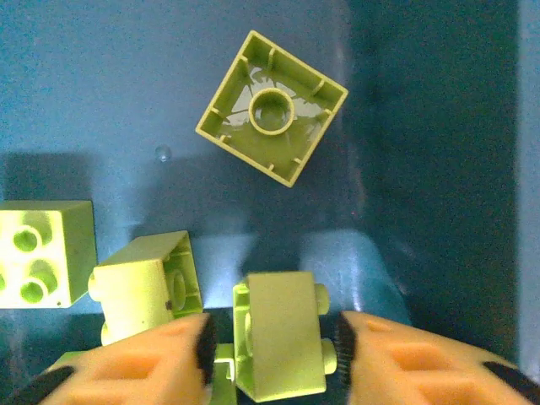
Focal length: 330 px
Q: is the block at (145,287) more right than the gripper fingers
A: no
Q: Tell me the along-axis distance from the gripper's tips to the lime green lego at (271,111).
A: roughly 45 mm
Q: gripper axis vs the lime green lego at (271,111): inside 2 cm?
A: no
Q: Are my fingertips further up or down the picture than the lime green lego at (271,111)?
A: down
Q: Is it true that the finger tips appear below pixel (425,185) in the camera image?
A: yes
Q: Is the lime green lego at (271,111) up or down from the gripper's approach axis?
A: up
